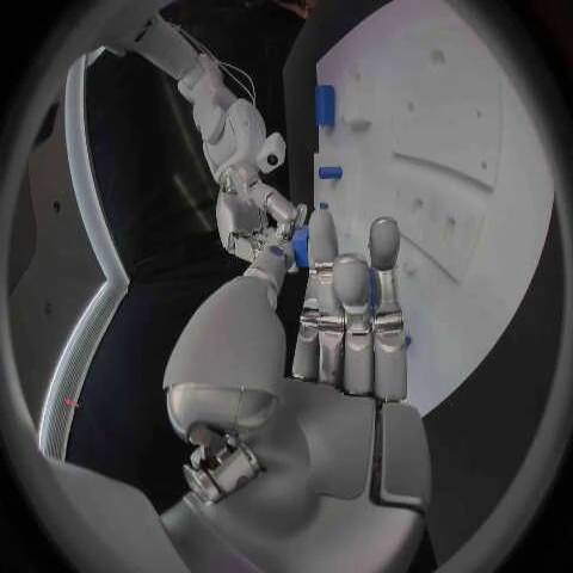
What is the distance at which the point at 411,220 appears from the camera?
12.8 cm

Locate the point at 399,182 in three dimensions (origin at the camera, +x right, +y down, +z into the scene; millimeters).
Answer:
(118, -89, 133)

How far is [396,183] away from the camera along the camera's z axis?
13.7 cm

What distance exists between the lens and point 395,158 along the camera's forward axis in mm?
130

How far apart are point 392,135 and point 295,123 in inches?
17.34

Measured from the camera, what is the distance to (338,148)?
232 mm

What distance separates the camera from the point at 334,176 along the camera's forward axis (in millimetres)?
224

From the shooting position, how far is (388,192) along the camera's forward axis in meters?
0.152

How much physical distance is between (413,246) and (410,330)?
81mm

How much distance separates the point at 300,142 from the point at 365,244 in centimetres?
38.6

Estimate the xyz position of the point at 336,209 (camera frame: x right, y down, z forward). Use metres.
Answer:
(0.087, -0.113, 0.274)

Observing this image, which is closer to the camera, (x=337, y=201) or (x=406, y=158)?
(x=406, y=158)

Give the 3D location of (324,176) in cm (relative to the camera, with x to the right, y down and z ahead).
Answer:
(5.4, -13.6, 22.1)

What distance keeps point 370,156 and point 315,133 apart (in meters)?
0.218

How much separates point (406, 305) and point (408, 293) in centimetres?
1.4

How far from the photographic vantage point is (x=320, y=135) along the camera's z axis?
28.0cm

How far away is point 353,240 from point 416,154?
0.155 meters

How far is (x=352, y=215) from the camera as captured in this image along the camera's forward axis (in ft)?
0.770

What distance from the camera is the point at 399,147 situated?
0.115 m
